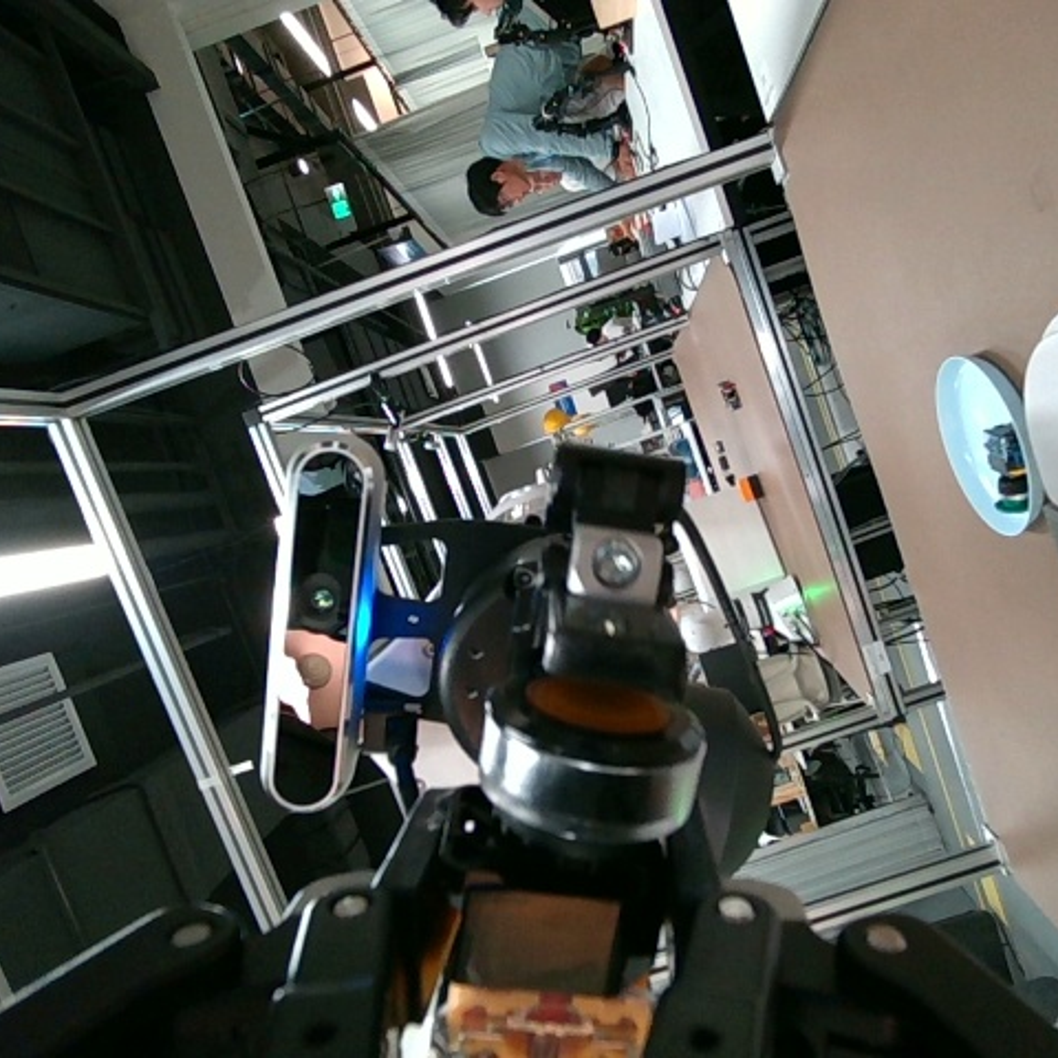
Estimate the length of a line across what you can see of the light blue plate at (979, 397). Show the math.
Real size ≈ 17.8 cm
Edge pixels: (967, 358), (1009, 534)
Size in pixels = √((1009 − 967)² + (534 − 358)²) = 181 px
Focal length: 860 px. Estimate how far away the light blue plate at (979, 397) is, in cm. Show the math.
Distance from the camera = focal length × real size / size in pixels = 860 × 17.8 / 181 = 84.6 cm
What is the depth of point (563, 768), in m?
0.12
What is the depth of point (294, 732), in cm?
28.3
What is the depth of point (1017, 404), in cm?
74.3
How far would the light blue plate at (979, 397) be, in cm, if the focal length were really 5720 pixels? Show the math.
Distance from the camera = focal length × real size / size in pixels = 5720 × 17.8 / 181 = 562.5 cm
